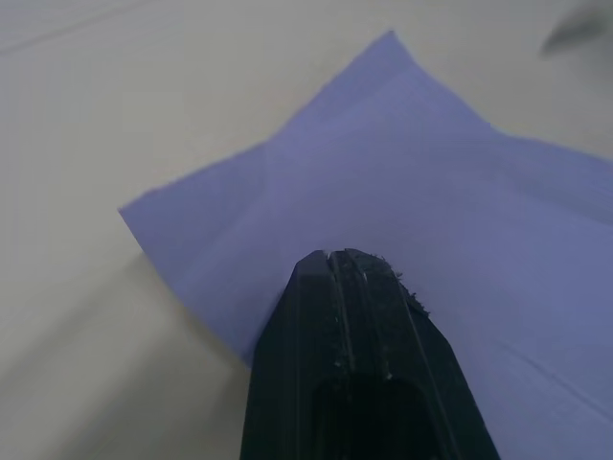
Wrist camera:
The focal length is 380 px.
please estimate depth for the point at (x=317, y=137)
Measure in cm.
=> 12.4 cm
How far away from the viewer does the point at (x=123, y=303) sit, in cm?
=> 9.0 cm
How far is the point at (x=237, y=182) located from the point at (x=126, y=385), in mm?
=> 56 mm
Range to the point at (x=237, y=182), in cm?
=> 10.5 cm
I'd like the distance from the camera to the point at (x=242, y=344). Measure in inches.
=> 3.1 in
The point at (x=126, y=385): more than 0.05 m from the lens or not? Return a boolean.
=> true
